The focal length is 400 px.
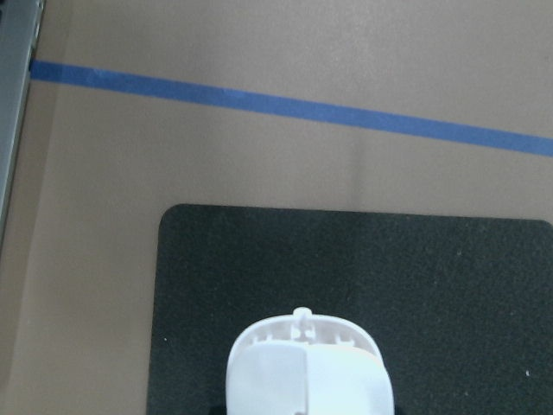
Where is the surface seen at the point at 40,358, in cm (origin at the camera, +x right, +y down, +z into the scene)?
(-10.8, 6.8, 18.2)

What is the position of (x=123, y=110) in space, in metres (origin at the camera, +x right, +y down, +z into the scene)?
(-0.074, -0.048, 0.194)

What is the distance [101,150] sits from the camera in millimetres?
192

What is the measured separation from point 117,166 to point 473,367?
202mm

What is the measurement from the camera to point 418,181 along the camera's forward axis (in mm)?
206

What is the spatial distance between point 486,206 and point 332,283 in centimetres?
9.1

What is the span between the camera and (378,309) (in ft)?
0.65

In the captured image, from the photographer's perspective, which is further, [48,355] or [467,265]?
[467,265]

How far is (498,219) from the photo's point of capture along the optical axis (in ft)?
0.69

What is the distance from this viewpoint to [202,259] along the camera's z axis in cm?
19.2

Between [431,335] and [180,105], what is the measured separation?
169 millimetres

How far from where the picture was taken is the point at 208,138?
0.20m

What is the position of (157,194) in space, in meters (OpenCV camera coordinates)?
(-0.057, -0.007, 0.193)

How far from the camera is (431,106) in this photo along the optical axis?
21.0 centimetres

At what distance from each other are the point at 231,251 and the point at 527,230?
0.15 m

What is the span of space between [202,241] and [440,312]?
0.407ft

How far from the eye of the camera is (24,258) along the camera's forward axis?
185 millimetres

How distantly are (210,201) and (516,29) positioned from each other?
0.19 metres

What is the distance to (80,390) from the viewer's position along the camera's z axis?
18.3 centimetres
